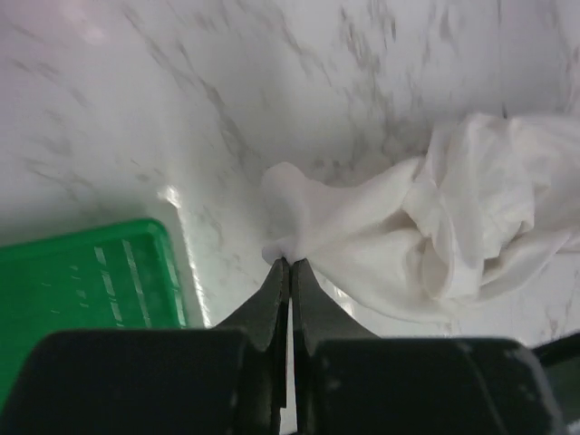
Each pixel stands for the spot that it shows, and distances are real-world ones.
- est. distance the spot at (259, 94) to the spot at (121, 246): 19.8 centimeters
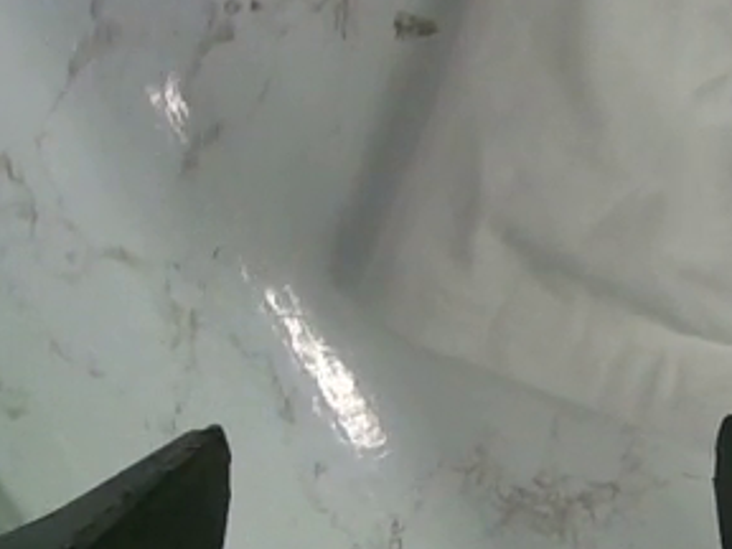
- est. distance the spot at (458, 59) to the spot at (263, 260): 7.3 centimeters
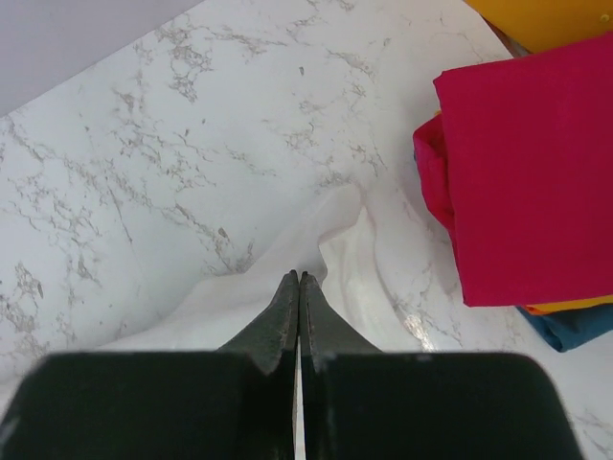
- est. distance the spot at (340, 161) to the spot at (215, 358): 42.5 centimeters
